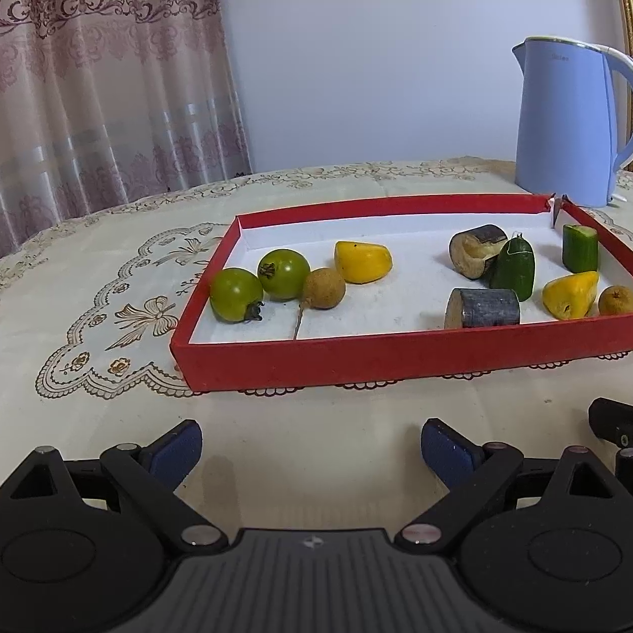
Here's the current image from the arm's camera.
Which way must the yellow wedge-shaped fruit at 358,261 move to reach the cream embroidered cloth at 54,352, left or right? left
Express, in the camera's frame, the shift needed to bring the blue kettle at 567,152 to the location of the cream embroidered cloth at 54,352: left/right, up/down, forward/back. left by 0.537 m, down by 0.248 m, back by 0.108 m
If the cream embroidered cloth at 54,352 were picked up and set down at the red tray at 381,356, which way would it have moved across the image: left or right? right
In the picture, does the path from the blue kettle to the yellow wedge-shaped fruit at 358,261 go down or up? down
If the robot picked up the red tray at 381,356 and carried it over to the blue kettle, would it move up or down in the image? up
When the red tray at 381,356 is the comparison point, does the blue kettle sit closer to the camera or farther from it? farther
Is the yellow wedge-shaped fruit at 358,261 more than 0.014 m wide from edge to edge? yes
